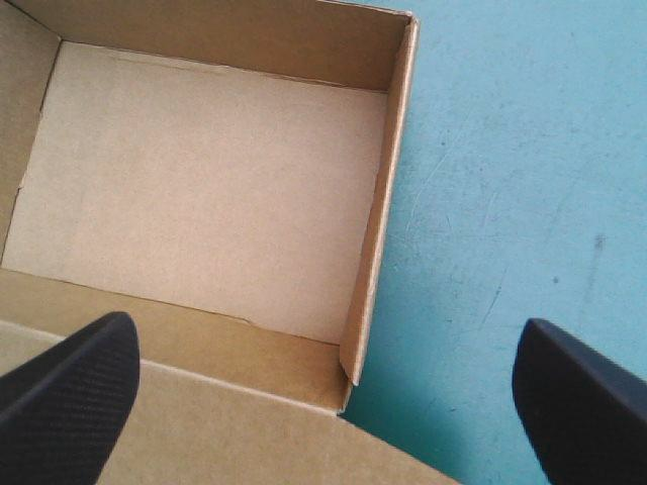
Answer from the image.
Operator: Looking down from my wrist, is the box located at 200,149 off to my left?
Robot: Yes
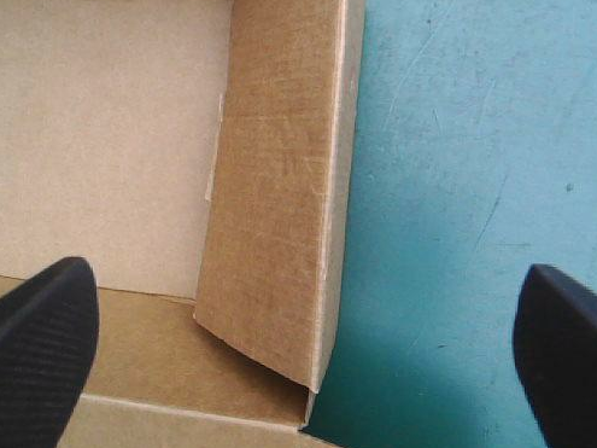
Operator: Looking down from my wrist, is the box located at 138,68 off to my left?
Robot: Yes
